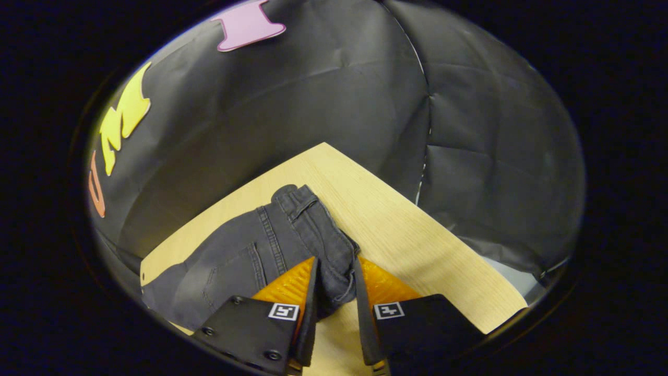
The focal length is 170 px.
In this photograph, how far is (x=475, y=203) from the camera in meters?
0.536

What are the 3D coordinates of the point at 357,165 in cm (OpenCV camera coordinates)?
(3.4, -4.7, 25.9)

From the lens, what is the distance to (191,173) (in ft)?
1.006

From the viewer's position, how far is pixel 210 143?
0.297 metres

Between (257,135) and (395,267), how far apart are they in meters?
0.402

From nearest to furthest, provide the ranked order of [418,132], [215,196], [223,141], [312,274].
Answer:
1. [312,274]
2. [223,141]
3. [215,196]
4. [418,132]

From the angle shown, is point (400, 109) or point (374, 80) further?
point (400, 109)

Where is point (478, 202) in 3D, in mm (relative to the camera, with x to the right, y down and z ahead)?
(614, 50, 525)

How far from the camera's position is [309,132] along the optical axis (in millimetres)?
409

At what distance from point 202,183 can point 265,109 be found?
0.884 ft

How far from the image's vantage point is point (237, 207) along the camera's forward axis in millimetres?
305

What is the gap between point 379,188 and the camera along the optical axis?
19.5 centimetres

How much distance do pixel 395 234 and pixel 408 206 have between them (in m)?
0.038

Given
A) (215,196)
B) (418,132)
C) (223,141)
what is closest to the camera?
(223,141)

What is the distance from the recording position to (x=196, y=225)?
317 mm

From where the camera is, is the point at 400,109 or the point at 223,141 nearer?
the point at 223,141

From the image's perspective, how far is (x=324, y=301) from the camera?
10.0 cm

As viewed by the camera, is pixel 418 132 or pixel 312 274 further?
pixel 418 132

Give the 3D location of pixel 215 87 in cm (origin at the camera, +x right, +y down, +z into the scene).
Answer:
(-26.1, -25.9, 22.1)

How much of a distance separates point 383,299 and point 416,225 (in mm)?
84

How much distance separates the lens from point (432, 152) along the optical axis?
0.555 meters

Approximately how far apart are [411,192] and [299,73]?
0.684 meters

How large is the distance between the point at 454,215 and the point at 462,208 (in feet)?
0.220
